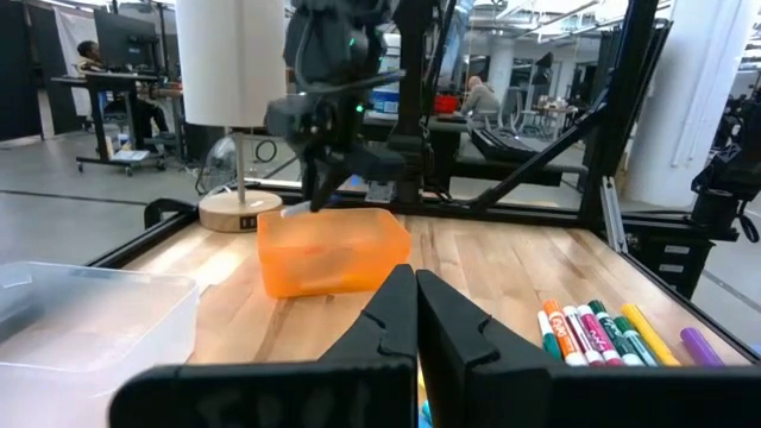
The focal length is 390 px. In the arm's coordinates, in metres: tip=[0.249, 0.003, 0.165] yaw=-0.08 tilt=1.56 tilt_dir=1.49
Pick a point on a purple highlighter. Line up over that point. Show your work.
Purple highlighter: at (702, 351)
Going straight down, the gripper lands: below the picture
Gap right in the picture ~ 0.281 m
Gap up in the picture ~ 0.179 m
Picture right, in the arm's axes = (cos(yaw), sin(yaw)) = (cos(-0.08), sin(-0.08)) = (0.997, -0.080)
Picture up, in the arm's axes = (-sin(yaw), cos(yaw)) = (0.080, 0.997)
Move = gap right * picture right + gap up * picture up = 0.281 * (0.997, -0.080) + 0.179 * (0.080, 0.997) = (0.294, 0.156) m
Goal = tip + move = (0.249, 0.003) + (0.294, 0.156) = (0.543, 0.159) m
Distance to move = sqrt(0.294**2 + 0.156**2) = 0.333 m
Lined up already (within 0.02 m)? 0.333 >= 0.02, so no
